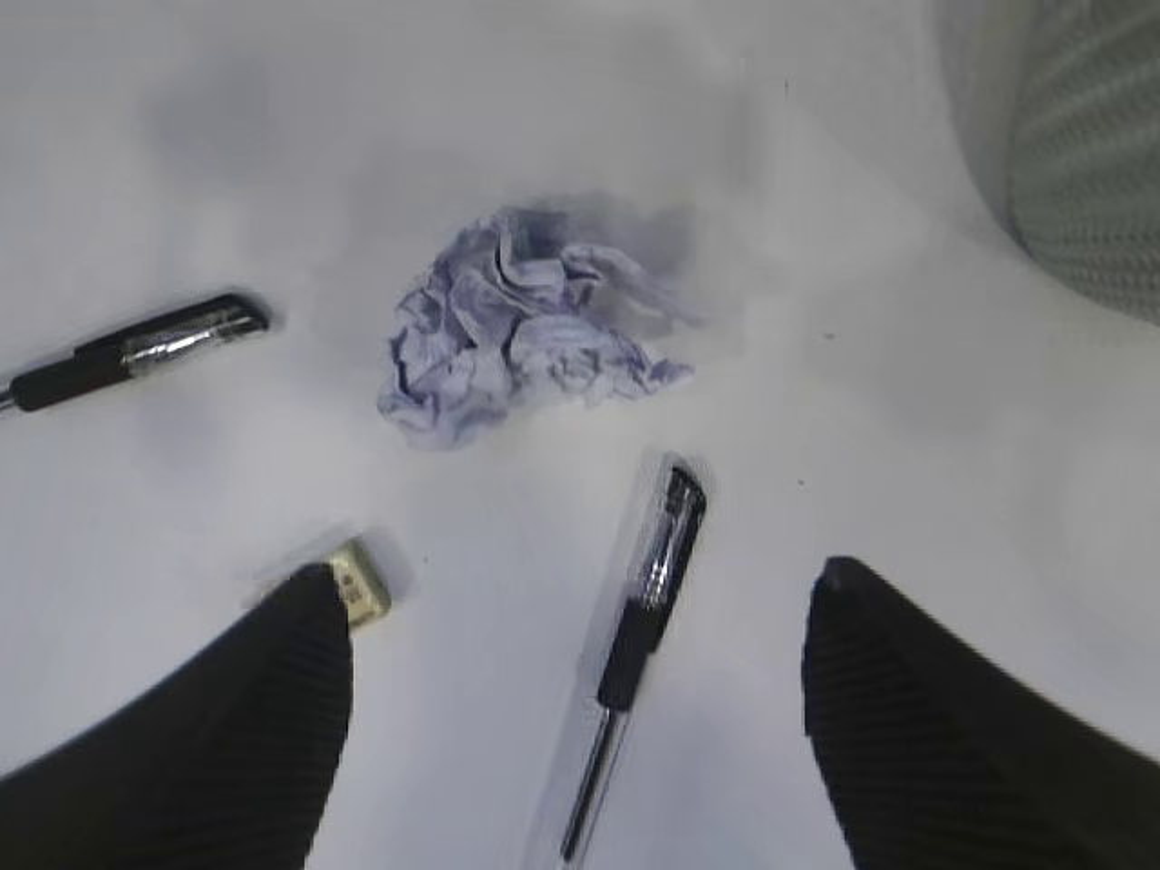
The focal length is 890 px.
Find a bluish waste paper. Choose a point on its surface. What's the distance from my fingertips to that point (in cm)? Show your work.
Where the fingertips would meet: at (575, 587), depth ≈ 12.1 cm
Bluish waste paper: at (517, 318), depth ≈ 20.7 cm
Forward = object depth - fingertip depth = 20.7 - 12.1 = 8.6 cm
Right of the fingertips ≈ -1.4 cm
Down from the fingertips ≈ -4.5 cm
Distance = sqrt(forward^2 + right^2 + down^2) = sqrt(8.6^2 + (-1.4)^2 + (-4.5)^2) = 9.8 cm
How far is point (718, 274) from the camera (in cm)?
24.5
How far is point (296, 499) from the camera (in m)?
0.248
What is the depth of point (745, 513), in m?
0.250
